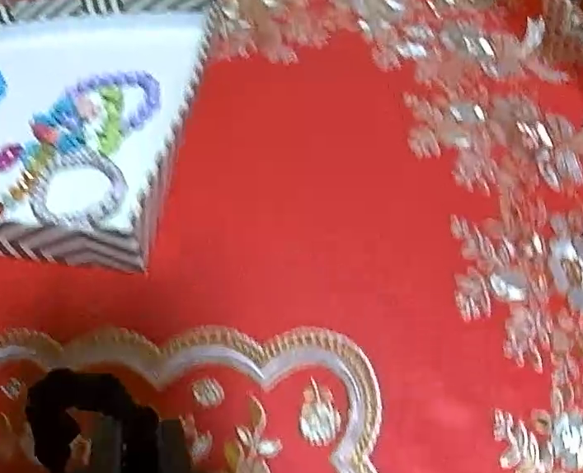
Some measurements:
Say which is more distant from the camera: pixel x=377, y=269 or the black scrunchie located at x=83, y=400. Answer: pixel x=377, y=269
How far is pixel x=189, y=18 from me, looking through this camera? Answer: 356 mm
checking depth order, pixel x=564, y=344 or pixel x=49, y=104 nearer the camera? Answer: pixel x=564, y=344
